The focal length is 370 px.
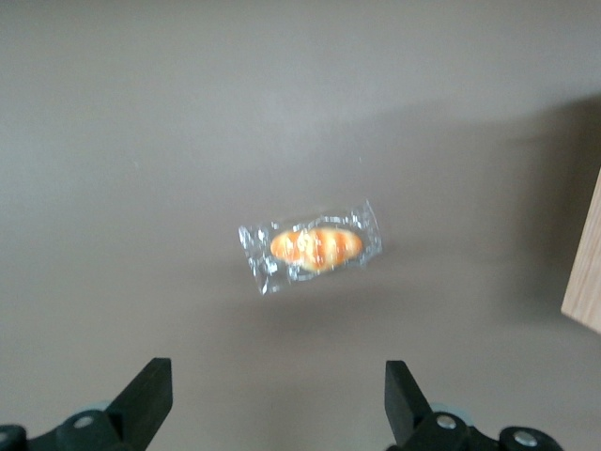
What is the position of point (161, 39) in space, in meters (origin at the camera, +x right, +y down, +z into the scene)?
(-0.200, -0.268, 0.508)

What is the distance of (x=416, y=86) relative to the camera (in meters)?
0.513

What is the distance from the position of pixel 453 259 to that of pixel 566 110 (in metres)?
0.263

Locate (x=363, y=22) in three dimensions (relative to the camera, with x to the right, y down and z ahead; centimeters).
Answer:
(8.4, -28.8, 50.0)

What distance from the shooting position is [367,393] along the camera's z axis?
0.590 meters

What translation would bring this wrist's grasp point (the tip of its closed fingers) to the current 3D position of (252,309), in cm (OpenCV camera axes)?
(-6.8, 7.1, 40.7)

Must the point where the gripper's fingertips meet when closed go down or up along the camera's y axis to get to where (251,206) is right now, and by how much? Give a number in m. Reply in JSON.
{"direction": "up", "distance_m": 0.088}

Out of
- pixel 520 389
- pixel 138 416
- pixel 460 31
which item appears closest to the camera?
pixel 138 416

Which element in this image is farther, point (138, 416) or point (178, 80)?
point (178, 80)

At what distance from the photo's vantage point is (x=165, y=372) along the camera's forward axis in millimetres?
143

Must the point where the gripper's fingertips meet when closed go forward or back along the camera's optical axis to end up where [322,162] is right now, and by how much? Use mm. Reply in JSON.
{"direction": "forward", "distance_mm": 369}

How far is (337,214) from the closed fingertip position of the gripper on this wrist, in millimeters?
392

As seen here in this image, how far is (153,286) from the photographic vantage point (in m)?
0.568

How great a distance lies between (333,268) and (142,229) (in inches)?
11.71

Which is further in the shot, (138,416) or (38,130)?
(38,130)

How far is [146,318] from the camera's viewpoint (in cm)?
57.6

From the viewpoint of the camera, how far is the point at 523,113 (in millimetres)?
517

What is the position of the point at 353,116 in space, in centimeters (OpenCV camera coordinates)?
(7.2, -16.4, 52.1)

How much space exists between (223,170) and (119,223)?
18.1 centimetres

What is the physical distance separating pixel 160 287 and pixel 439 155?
18.42 inches

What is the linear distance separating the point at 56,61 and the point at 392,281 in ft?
1.918

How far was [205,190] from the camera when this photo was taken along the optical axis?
542mm

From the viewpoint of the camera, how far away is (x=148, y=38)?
50.8 cm

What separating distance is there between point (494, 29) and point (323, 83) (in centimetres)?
24.5

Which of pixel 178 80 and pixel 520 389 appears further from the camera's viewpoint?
pixel 520 389

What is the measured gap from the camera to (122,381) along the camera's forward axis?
594 millimetres

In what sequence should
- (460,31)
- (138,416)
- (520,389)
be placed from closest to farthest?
(138,416) < (460,31) < (520,389)
